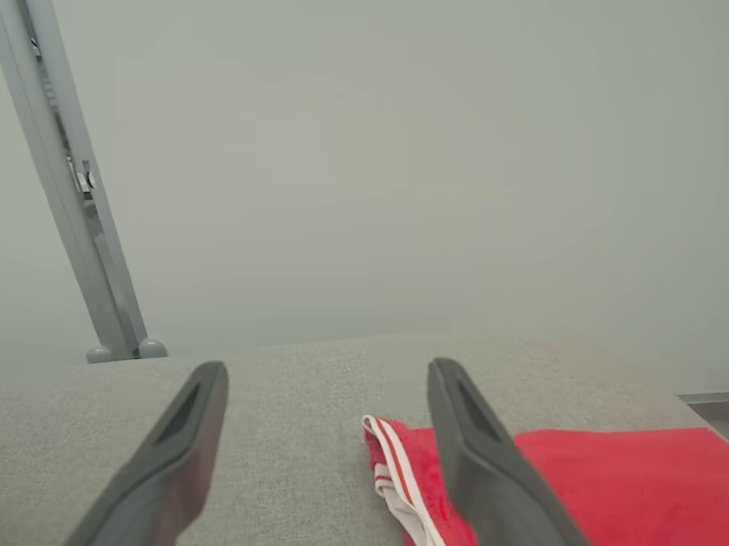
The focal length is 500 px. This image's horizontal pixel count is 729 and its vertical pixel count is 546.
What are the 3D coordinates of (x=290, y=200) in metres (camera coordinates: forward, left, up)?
(0.658, 0.098, 0.095)

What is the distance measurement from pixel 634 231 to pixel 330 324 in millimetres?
441

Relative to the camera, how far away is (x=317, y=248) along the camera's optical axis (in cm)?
68.9

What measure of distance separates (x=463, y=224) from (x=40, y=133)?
55.4 cm

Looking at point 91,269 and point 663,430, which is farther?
point 91,269

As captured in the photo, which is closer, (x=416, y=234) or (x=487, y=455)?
(x=487, y=455)

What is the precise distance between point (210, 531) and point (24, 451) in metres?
0.16

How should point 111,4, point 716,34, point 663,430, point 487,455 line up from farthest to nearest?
point 716,34 > point 111,4 > point 663,430 > point 487,455

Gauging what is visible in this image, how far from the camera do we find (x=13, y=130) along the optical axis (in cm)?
57.8

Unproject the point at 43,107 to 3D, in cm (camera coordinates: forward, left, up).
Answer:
(57.7, 38.9, 20.3)

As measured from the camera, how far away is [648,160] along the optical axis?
678 millimetres

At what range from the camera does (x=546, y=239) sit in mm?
712

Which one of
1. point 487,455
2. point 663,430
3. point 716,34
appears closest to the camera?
point 487,455

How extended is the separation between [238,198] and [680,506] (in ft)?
1.83

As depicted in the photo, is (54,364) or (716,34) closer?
(716,34)

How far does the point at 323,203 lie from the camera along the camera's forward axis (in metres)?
0.66

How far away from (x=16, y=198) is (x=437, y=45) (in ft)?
1.84

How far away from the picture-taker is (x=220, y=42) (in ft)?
1.89

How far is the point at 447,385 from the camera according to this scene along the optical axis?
0.10m

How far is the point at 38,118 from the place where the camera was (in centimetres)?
58.0

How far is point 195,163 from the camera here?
62.7 cm

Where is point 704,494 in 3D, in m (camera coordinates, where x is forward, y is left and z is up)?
(0.252, -0.167, -0.109)

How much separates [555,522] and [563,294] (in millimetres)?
728
